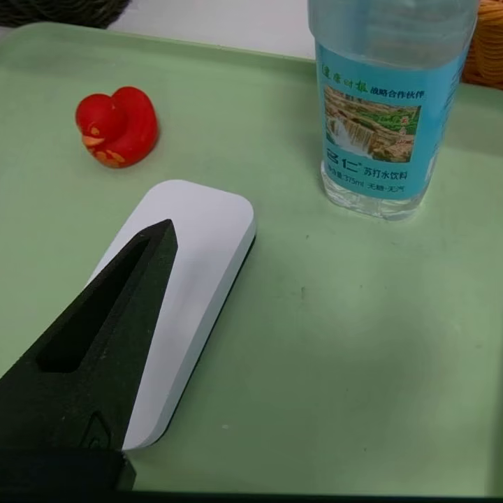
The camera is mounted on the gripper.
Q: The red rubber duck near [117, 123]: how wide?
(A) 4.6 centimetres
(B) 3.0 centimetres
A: A
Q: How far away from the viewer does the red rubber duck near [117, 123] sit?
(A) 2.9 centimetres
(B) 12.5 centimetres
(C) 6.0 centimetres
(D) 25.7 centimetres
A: D
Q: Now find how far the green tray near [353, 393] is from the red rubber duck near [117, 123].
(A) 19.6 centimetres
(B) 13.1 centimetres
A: A
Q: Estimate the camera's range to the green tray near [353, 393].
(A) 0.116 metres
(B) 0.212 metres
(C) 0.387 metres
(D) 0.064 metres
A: B
